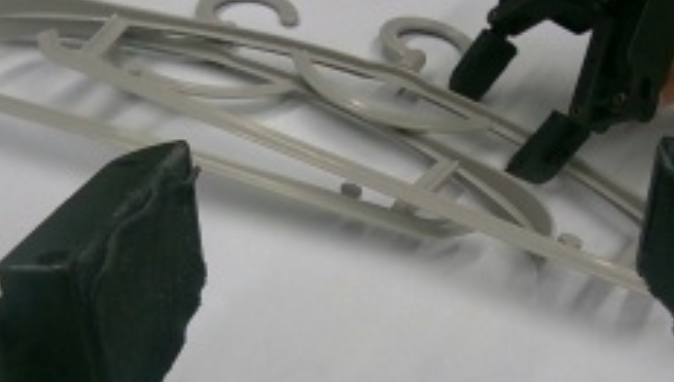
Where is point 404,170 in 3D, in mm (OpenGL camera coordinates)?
(36, 11, -331)

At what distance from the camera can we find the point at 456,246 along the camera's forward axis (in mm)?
296

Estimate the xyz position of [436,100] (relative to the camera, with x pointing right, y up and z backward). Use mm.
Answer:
(56, 50, -352)

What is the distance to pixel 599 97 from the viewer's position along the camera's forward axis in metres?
0.280

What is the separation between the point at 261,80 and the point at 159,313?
29.9 centimetres

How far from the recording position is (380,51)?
0.409 metres

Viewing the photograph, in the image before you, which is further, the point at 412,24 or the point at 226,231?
the point at 412,24

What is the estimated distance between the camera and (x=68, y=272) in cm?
7.2

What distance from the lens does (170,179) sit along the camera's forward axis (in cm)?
9.5

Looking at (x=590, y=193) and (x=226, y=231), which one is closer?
(x=226, y=231)

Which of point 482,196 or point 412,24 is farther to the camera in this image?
point 412,24

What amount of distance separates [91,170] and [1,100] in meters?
0.055

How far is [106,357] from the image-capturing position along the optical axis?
0.077 meters

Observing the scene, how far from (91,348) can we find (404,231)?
0.216 metres

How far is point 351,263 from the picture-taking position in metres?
0.286

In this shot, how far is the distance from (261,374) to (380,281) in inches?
2.64

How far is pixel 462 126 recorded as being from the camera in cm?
33.5

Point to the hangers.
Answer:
(316,112)
